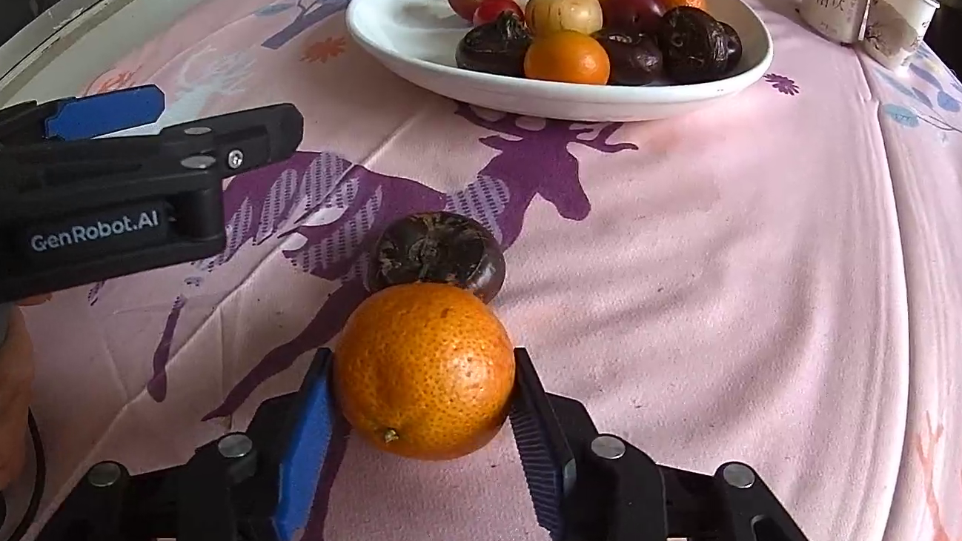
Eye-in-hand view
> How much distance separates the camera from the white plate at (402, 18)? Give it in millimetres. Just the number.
275
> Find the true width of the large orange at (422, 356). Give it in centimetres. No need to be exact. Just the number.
4
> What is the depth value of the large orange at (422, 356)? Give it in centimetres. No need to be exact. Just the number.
10
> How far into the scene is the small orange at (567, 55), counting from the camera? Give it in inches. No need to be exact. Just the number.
7
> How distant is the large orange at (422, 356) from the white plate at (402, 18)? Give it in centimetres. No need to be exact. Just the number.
25
